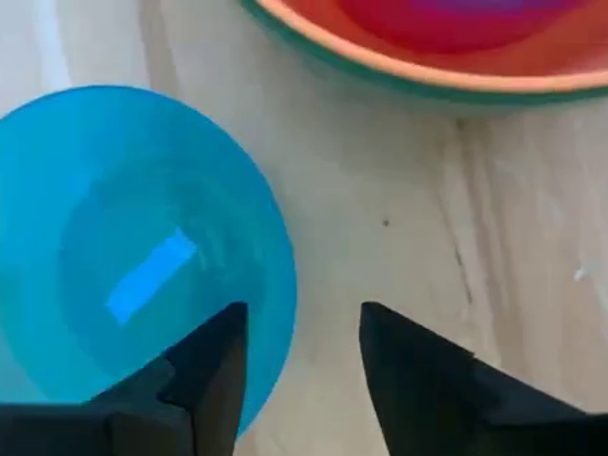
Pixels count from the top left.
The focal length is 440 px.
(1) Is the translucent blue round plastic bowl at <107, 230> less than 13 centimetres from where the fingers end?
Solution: yes
